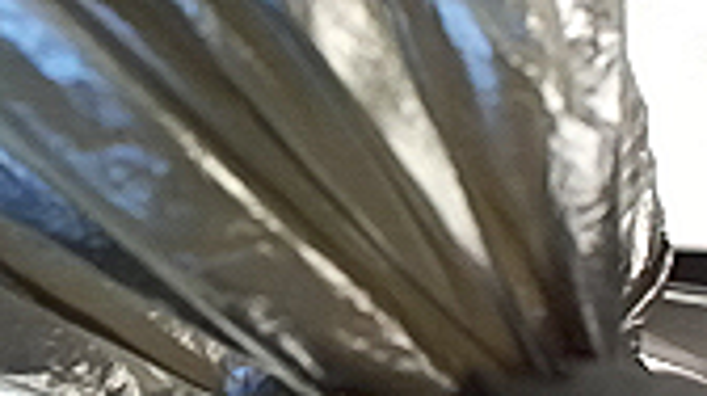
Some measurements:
1. what is distance of the spot at (119, 40) to the camera
around 8.2 cm
2. The spot at (178, 77) closer than 4 cm to the lens? True or false?
false
3. What distance separates the spot at (140, 77) from the camera?
around 8.2 cm
4. What's the distance to the spot at (90, 23) from the camera position?
around 8.0 cm
